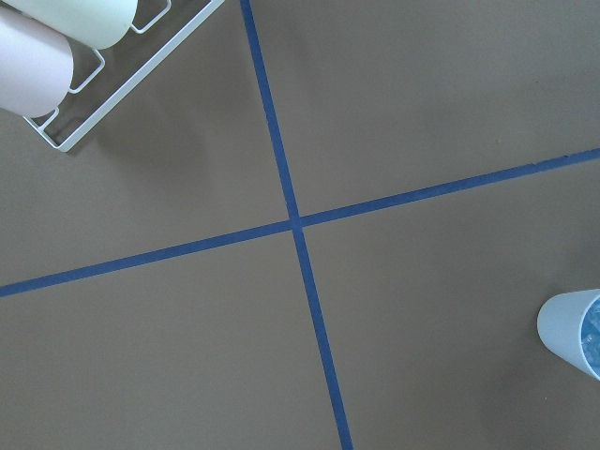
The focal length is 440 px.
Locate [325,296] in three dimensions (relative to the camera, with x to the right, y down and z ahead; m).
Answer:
(0.024, 0.065, 0.408)

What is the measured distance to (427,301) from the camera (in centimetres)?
40.5

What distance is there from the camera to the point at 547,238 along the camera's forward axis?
40.7 cm

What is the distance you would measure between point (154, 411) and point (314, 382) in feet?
0.494

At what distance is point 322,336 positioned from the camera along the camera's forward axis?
40.5cm

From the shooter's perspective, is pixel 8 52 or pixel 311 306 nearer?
pixel 8 52

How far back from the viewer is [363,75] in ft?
1.392

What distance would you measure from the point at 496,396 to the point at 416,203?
0.190 meters

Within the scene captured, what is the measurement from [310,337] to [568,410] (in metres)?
0.243

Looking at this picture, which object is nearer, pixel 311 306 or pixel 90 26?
pixel 90 26

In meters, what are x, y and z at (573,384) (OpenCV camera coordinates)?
(0.249, 0.144, 0.396)

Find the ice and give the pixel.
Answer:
(592,337)

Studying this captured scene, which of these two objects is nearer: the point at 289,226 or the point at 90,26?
the point at 90,26

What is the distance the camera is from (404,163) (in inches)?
16.38

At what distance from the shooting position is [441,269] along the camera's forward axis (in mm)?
407

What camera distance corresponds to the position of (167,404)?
1.321ft

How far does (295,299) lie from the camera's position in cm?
40.8

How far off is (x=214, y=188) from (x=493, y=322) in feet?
0.951
